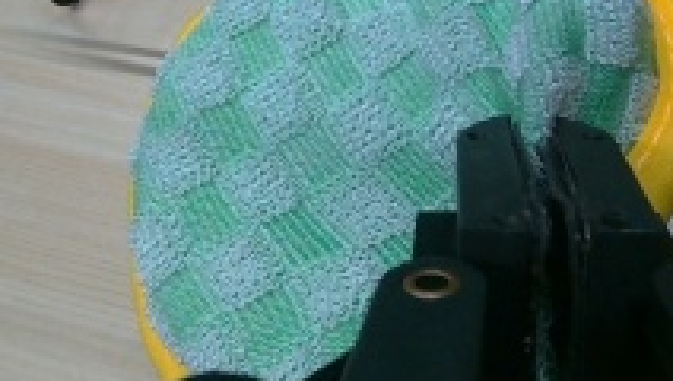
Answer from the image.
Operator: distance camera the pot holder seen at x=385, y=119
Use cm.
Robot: 11.4 centimetres
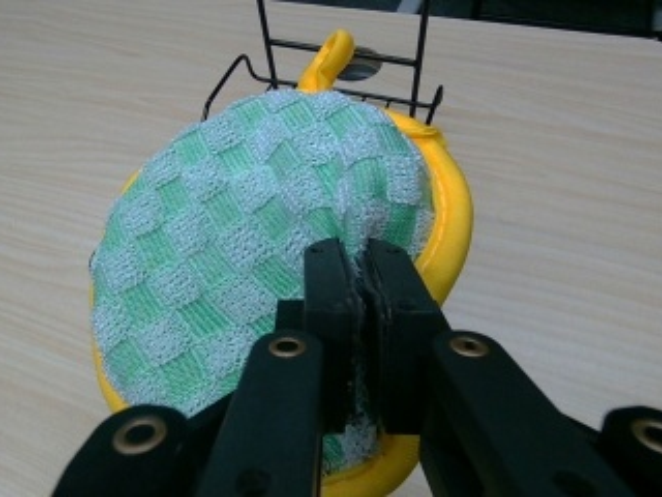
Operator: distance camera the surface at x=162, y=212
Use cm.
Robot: 12.6 centimetres
